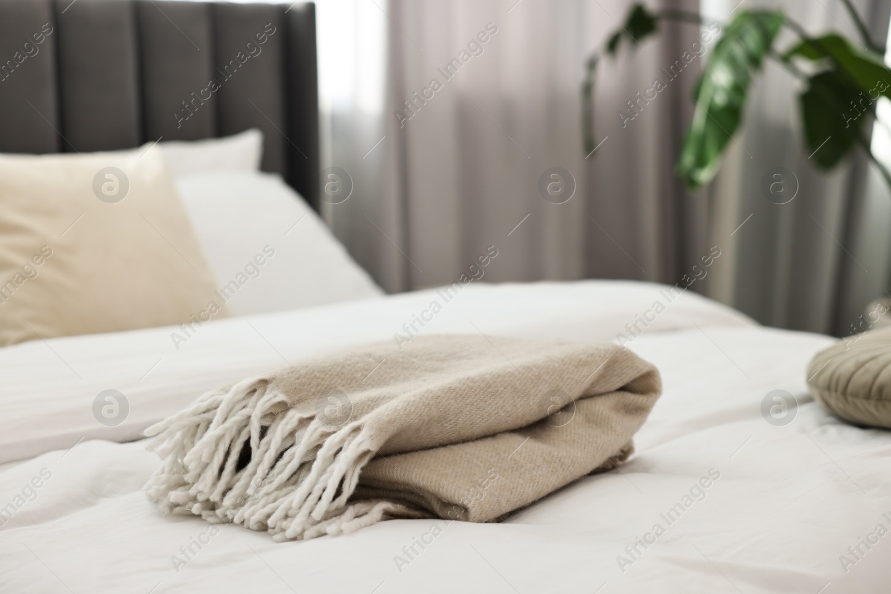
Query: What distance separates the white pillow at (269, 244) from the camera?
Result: 1.447 meters
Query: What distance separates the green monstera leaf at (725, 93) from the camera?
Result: 1.746 meters
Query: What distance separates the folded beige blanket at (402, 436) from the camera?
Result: 0.873 meters
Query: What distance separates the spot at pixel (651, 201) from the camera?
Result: 2.103 meters
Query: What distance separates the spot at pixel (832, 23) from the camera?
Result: 2.079 meters
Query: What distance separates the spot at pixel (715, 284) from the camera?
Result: 2.227 meters
